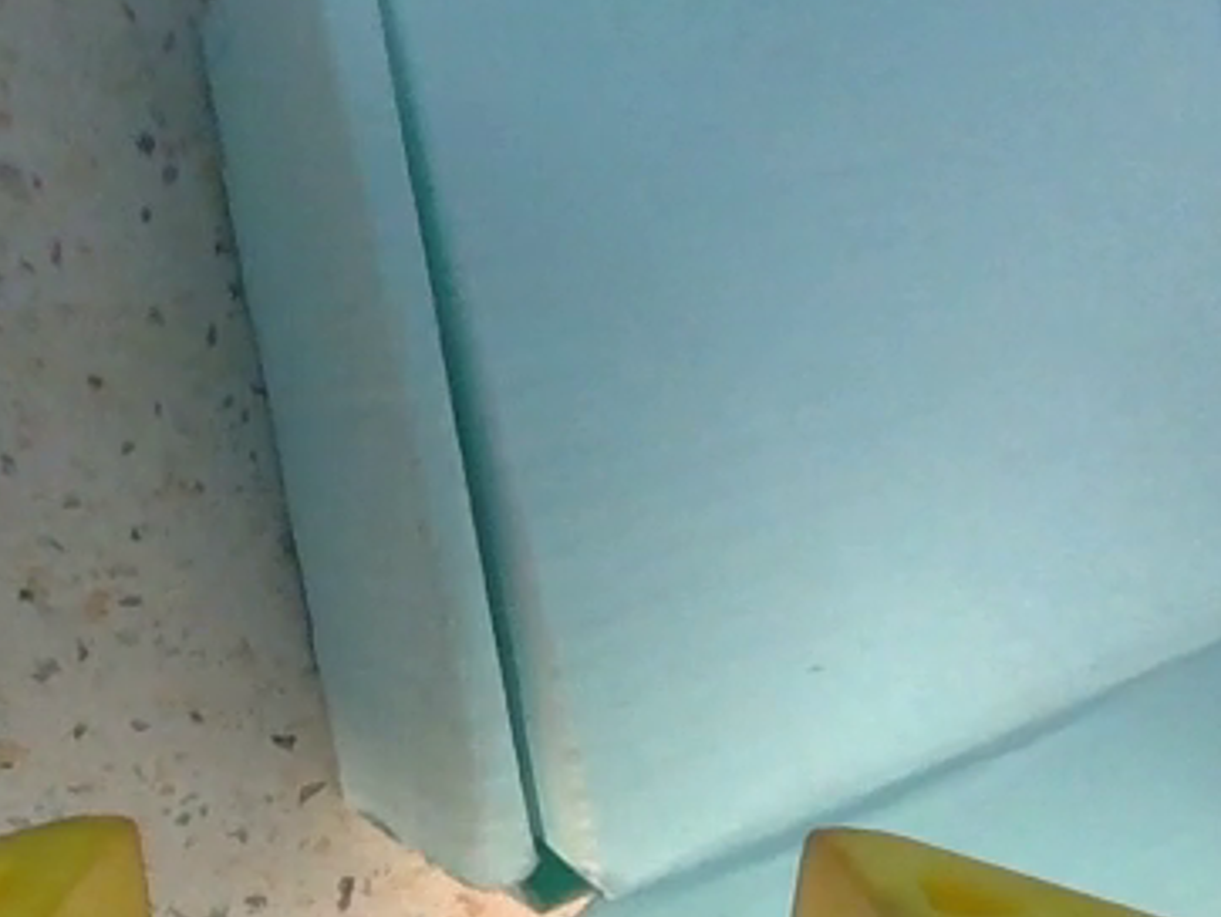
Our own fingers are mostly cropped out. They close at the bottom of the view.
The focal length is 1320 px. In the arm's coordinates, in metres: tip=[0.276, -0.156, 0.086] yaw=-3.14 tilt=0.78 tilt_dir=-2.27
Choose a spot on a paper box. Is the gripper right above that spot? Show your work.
Paper box: at (807, 402)
Where the gripper would land: (141, 753)
Gap right in the image ≈ 0.060 m
Gap up in the image ≈ 0.041 m
Image right, in the arm's axes = (cos(yaw), sin(yaw)) = (cos(-3.14), sin(-3.14)) = (-1.000, -0.002)
Image up, in the arm's axes = (-sin(yaw), cos(yaw)) = (0.002, -1.000)
Move = gap right · image right + gap up · image up = 0.060 · (-1.000, -0.002) + 0.041 · (0.002, -1.000) = (-0.060, -0.041) m
Goal = tip + move = (0.276, -0.156) + (-0.060, -0.041) = (0.216, -0.197) m
Length of the move = √((-0.060)² + (-0.041)²) = 0.073 m
Lined up (within 0.02 m)? 0.073 ≥ 0.02, so no
